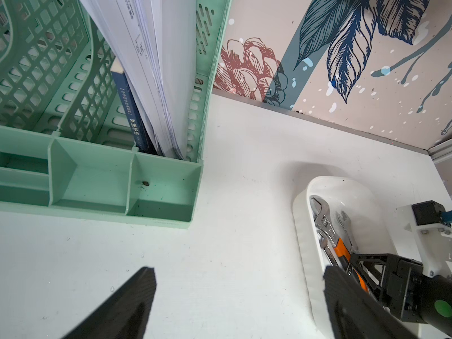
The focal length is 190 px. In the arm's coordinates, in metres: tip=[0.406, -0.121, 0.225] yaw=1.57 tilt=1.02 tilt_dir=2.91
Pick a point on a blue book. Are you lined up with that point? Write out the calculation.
Blue book: at (143, 140)
Where the gripper would land if lowered vertically: (190, 277)
Gap right in the picture ≈ -0.083 m
Gap up in the picture ≈ 0.135 m
Picture right, in the arm's axes = (cos(yaw), sin(yaw)) = (cos(1.57), sin(1.57)) = (0.001, 1.000)
Picture up, in the arm's axes = (-sin(yaw), cos(yaw)) = (-1.000, 0.001)
Move = gap right × picture right + gap up × picture up = -0.083 × (0.001, 1.000) + 0.135 × (-1.000, 0.001) = (-0.135, -0.083) m
New position = tip + move = (0.406, -0.121) + (-0.135, -0.083) = (0.271, -0.204) m
Length of the move = √((-0.135)² + (-0.083)²) = 0.158 m
Lined up (within 0.02 m)? 0.158 ≥ 0.02, so no
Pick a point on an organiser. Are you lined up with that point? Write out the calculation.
Organiser: at (58, 161)
Where the gripper would land if lowered vertically: (190, 277)
Gap right in the picture ≈ -0.171 m
Gap up in the picture ≈ 0.110 m
Picture right, in the arm's axes = (cos(yaw), sin(yaw)) = (cos(1.57), sin(1.57)) = (0.001, 1.000)
Picture up, in the arm's axes = (-sin(yaw), cos(yaw)) = (-1.000, 0.001)
Move = gap right × picture right + gap up × picture up = -0.171 × (0.001, 1.000) + 0.110 × (-1.000, 0.001) = (-0.110, -0.171) m
New position = tip + move = (0.406, -0.121) + (-0.110, -0.171) = (0.296, -0.292) m
Length of the move = √((-0.110)² + (-0.171)²) = 0.203 m
Lined up (within 0.02 m)? 0.203 ≥ 0.02, so no
